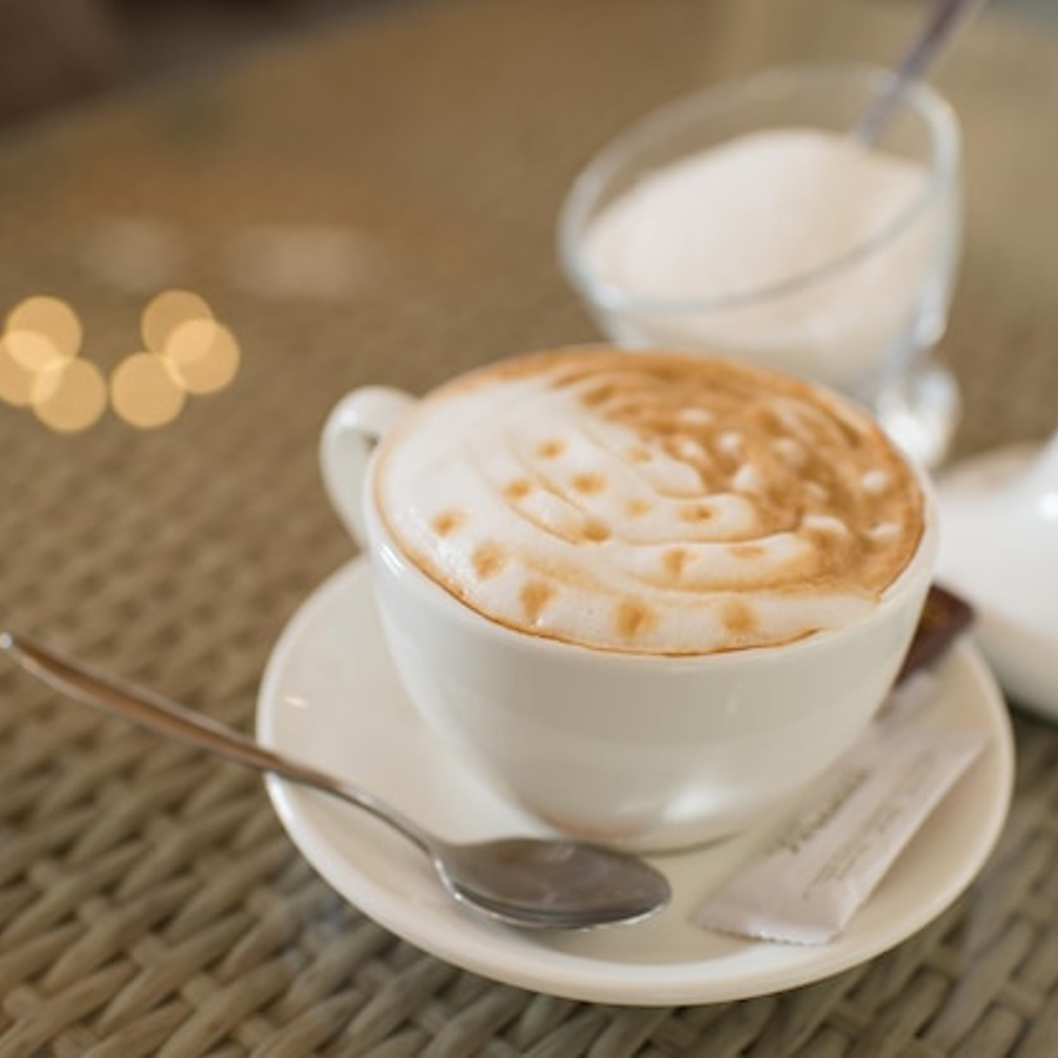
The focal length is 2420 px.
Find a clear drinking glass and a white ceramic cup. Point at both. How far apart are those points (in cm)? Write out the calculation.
Clear drinking glass: at (808, 292), depth ≈ 62.5 cm
White ceramic cup: at (616, 702), depth ≈ 45.0 cm
Gap across the image ≈ 10.8 cm
Depth gap = 62.5 − 45.0 = 17.5 cm
Distance = √(gap across the image² + depth gap²) = √(10.8² + 17.5²) = 20.6 cm
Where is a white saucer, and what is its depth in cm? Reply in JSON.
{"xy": [456, 803], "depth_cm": 50.9}
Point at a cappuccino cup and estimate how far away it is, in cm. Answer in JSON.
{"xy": [636, 580], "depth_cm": 45.6}
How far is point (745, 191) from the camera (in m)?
0.668
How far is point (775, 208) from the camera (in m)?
0.656
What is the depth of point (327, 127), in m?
0.843
